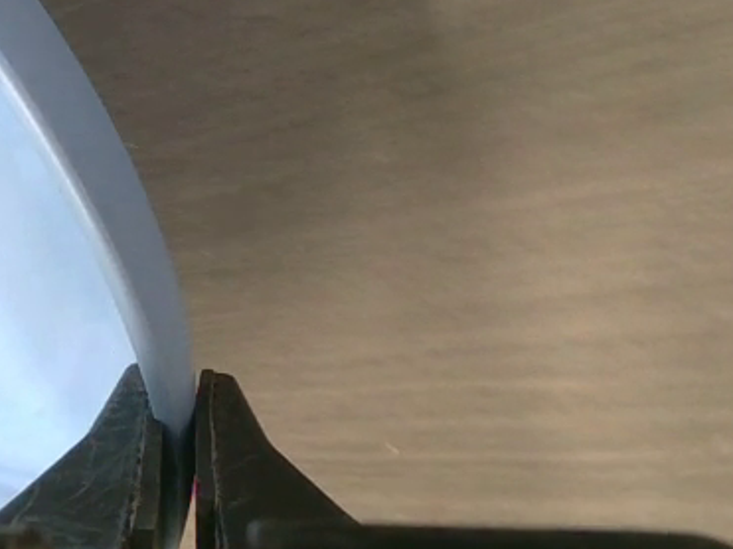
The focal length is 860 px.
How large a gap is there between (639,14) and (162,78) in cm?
11.2

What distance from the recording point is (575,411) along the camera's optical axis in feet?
0.736

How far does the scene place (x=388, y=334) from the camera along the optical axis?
231 millimetres

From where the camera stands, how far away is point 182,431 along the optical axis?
11.2 centimetres

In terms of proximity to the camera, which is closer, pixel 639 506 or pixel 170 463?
pixel 170 463

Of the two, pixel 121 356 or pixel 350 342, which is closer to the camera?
pixel 121 356

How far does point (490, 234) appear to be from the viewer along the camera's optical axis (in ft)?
0.694

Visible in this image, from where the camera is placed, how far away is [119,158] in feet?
0.330

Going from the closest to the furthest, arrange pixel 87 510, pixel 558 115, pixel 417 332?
pixel 87 510, pixel 558 115, pixel 417 332

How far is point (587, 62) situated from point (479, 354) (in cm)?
7.6

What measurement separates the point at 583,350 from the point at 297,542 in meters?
0.190

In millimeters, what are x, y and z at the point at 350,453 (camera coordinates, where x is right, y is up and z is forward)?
(-5, -52, 250)

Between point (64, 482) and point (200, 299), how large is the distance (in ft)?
0.522

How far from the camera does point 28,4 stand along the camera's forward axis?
0.301 ft

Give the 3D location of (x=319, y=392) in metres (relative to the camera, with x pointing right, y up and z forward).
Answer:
(-0.014, -0.034, 0.245)

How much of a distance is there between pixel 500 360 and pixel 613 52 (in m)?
0.078

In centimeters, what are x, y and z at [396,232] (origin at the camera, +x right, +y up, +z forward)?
(0.6, 1.0, 21.8)

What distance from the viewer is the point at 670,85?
0.188 meters

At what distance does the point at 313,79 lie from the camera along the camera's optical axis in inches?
8.19

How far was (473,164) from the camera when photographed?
20.6 cm

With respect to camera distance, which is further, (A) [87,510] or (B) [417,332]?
(B) [417,332]

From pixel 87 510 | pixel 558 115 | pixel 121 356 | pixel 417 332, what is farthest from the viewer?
pixel 417 332

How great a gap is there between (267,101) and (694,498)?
14.2 cm
